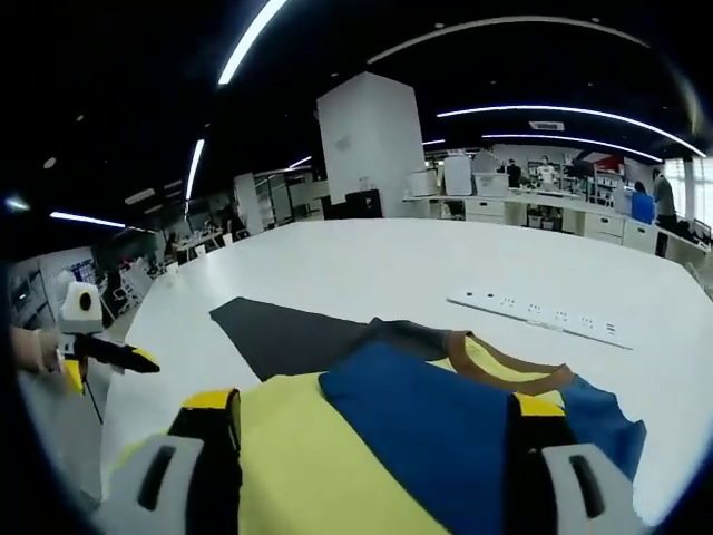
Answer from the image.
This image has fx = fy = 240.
What's the depth to the point at x=301, y=367? Answer in cm.
23.9 centimeters.
Which of these two is further from the camera: the point at x=286, y=380, the point at x=379, y=105?
The point at x=379, y=105.
What is the depth value of the point at x=348, y=436? Answer in cm.
15.4 centimeters.
how far away is the point at x=382, y=456 from the camera in this shot
Answer in cm.
13.2 centimeters.
What distance separates the point at x=540, y=237 from the camera? Answer in cm.
56.8 centimeters.
Estimate, in the real 3D scene, the distance from the point at x=540, y=237 to the point at x=318, y=408. Answer in cm.
72.8 centimeters.
Where along the depth axis is the point at x=318, y=408, counting from the camera? Answer in cm.
18.2 centimeters.
